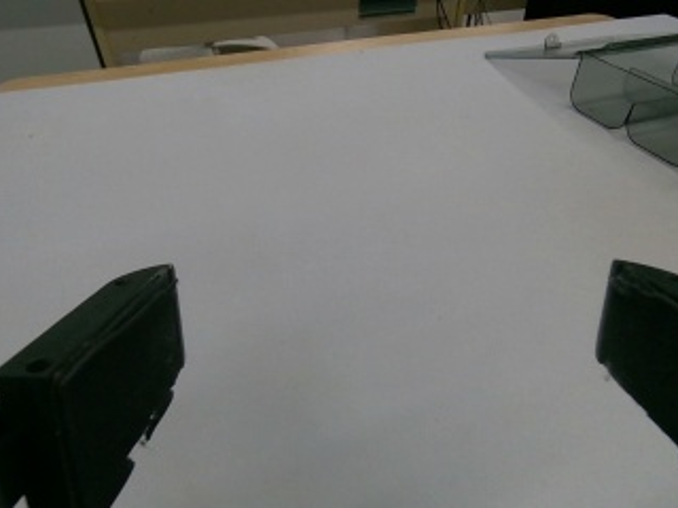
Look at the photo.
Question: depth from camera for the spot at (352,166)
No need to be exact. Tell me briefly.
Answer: Close to 31 cm.

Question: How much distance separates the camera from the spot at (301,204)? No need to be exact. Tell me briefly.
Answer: Maybe 28 cm.

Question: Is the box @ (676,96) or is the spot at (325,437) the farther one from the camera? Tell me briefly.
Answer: It's the box @ (676,96).

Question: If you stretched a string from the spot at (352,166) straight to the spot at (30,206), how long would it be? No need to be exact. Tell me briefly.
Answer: approx 20 cm

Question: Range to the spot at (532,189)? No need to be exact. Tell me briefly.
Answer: It's 29 cm away.

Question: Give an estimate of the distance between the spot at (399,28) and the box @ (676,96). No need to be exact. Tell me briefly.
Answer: roughly 144 cm

